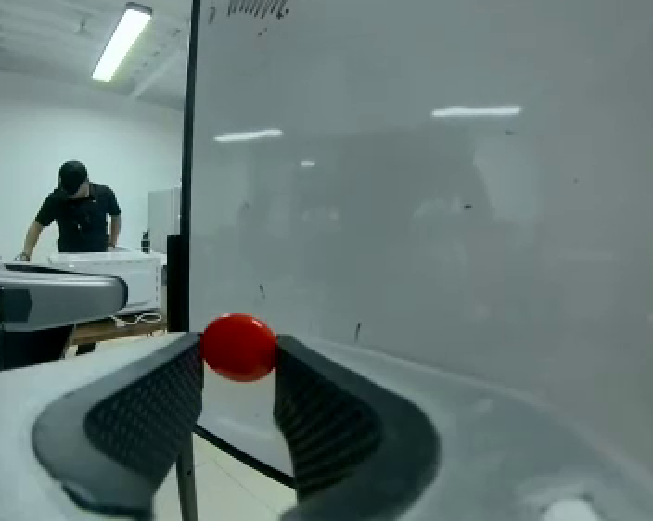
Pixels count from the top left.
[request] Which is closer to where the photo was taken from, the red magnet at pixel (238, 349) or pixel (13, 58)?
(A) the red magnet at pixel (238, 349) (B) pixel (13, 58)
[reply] (A) the red magnet at pixel (238, 349)
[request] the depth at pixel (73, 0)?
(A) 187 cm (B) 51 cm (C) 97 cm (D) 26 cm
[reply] (C) 97 cm
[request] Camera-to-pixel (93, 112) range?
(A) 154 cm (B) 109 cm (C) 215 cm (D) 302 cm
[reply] (C) 215 cm
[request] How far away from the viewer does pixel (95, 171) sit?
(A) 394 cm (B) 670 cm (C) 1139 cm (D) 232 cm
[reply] (D) 232 cm
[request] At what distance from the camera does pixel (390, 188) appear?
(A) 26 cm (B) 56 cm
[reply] (A) 26 cm
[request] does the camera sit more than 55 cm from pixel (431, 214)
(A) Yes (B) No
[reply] (B) No
